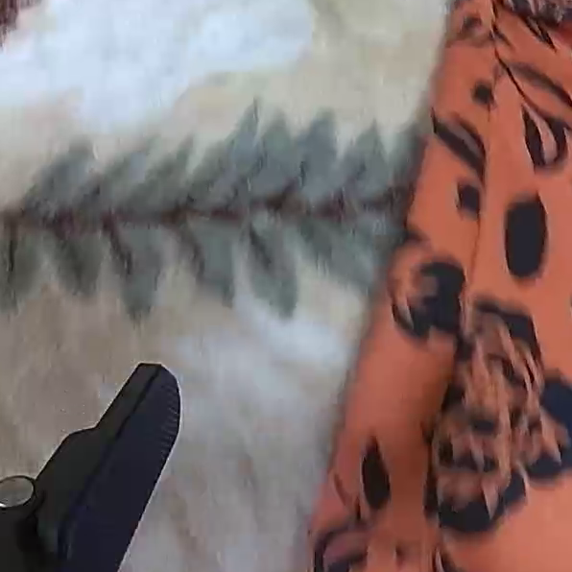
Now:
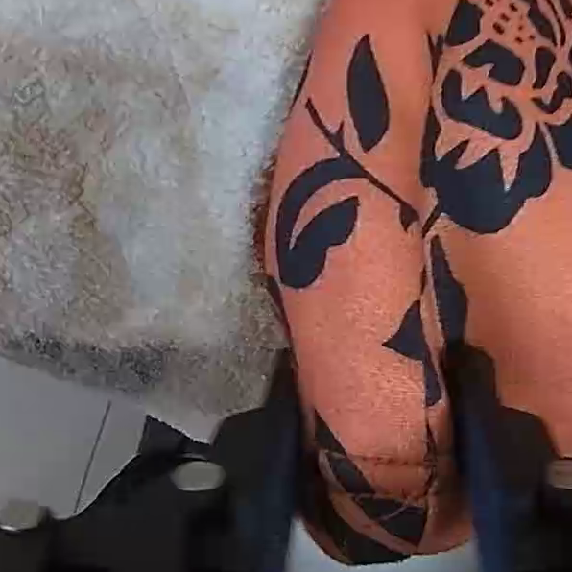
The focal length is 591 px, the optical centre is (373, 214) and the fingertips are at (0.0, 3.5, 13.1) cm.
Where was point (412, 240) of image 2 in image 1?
[410, 563]
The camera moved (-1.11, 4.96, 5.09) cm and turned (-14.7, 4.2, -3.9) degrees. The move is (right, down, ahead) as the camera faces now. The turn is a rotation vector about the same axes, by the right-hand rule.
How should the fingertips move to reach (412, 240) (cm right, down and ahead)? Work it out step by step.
Same point in image 1: (410, 563)
Lens distortion: too large to triangulate
Depth ≈ 9.6 cm
Right of the camera = (x - centre x) × depth / focal length = (412 - 373) × 9.6 / 591 = 0.6 cm
Down from the camera = (y - centre y) × depth / focal length = (240 - 214) × 9.6 / 591 = 0.4 cm
From the fingertips = (right, down, depth) - fingertips = (0.6, 0.4, 9.6) - (0.0, 3.5, 13.1) = (0.6, -3.1, -3.5) cm
Between the fingers? no
